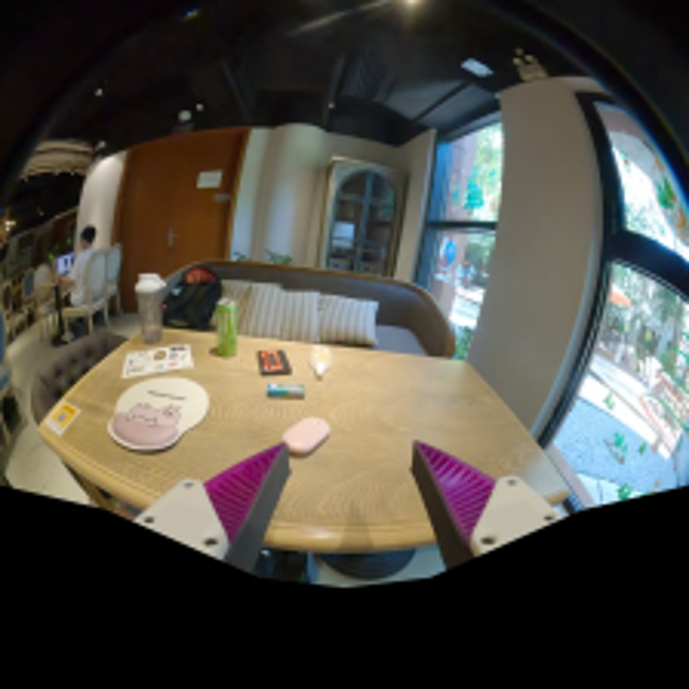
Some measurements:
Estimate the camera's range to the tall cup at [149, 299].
around 63.8 centimetres
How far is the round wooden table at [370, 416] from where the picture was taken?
around 56.1 centimetres
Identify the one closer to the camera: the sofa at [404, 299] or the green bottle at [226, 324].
the green bottle
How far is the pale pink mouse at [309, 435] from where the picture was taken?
around 45.7 centimetres
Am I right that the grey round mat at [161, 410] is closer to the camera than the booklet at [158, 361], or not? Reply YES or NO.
YES
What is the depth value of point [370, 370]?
around 75.8 centimetres
